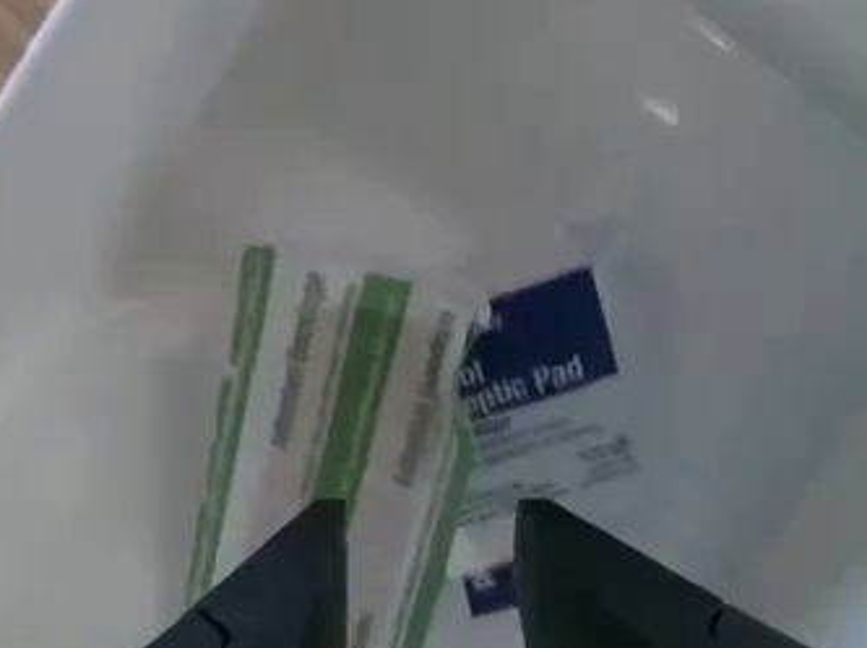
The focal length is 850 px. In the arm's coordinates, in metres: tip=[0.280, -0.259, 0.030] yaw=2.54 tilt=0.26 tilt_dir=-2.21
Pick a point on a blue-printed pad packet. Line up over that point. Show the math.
Blue-printed pad packet: pixel (540, 399)
Where the gripper would land: (424, 480)
Error right in the picture ≈ 0.018 m
Error up in the picture ≈ 0.014 m
Picture right, in the arm's axes = (cos(yaw), sin(yaw)) = (cos(2.54), sin(2.54)) = (-0.824, 0.566)
Picture up, in the arm's axes = (-sin(yaw), cos(yaw)) = (-0.566, -0.824)
Move = error right × picture right + error up × picture up = 0.018 × (-0.824, 0.566) + 0.014 × (-0.566, -0.824) = (-0.023, -0.001) m
New position = tip + move = (0.280, -0.259) + (-0.023, -0.001) = (0.257, -0.260) m
Length of the move = √((-0.023)² + (-0.001)²) = 0.023 m
Lined up to begin with (within 0.02 m)? 0.023 ≥ 0.02, so no
